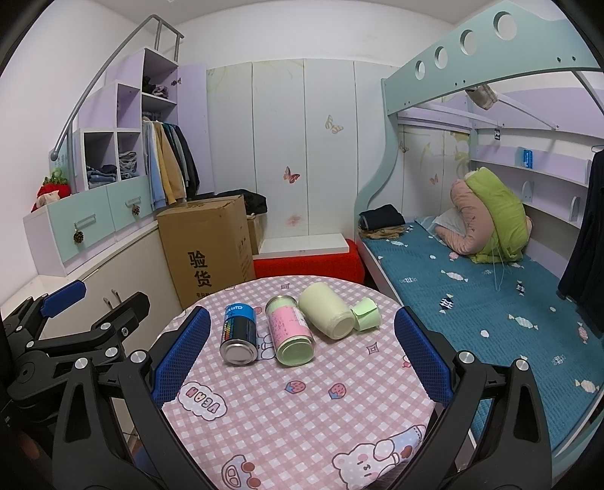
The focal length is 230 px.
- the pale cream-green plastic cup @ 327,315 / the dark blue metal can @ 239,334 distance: 6 inches
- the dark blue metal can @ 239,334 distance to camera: 14 inches
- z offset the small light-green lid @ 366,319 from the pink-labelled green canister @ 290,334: 2 inches
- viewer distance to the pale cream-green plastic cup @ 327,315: 16 inches
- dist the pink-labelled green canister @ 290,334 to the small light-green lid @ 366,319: 6 inches
